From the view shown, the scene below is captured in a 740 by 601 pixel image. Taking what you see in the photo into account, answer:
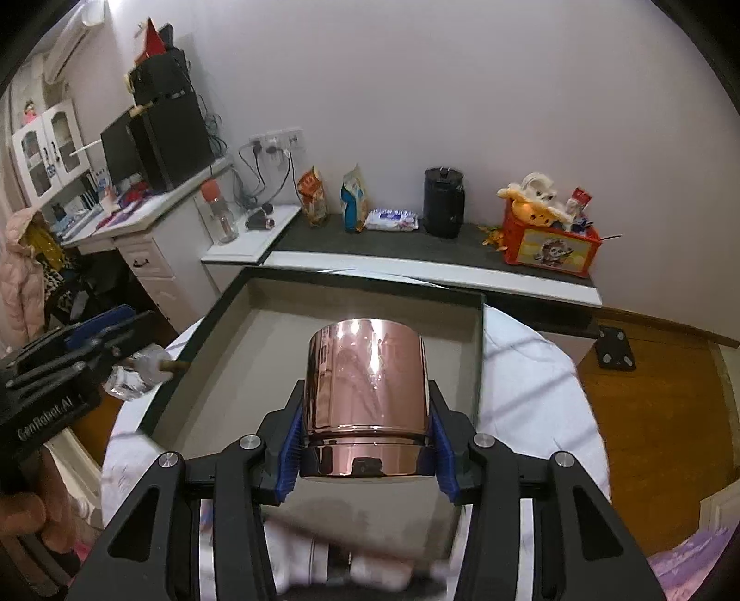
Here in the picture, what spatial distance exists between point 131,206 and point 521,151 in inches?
60.60

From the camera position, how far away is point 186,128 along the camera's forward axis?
2.548 feet

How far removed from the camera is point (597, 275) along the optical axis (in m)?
0.993

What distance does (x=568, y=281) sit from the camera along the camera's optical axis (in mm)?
775

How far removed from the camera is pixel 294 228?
3.618 feet

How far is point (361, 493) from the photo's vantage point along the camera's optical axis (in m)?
0.202

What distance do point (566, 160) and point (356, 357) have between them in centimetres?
111.4

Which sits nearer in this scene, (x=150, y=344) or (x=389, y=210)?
(x=150, y=344)

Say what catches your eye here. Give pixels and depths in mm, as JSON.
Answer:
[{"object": "shiny rose-gold cup", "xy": [366, 393], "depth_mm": 88}, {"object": "white striped cloth", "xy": [532, 370], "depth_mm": 257}, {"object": "bottle", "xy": [139, 370], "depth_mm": 131}]

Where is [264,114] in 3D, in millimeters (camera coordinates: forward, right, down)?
(873, -397, -804)

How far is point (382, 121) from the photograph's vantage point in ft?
2.716

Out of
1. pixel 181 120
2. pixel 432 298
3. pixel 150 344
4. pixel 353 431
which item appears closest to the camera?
pixel 353 431

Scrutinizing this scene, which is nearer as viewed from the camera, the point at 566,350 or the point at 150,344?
the point at 150,344

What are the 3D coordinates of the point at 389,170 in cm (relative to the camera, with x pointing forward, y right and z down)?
(96.7, 9.1, -54.6)

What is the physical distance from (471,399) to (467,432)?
15.0 cm

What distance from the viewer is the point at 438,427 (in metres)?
0.086

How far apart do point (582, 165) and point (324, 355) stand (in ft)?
3.784

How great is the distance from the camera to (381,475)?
7.4 cm
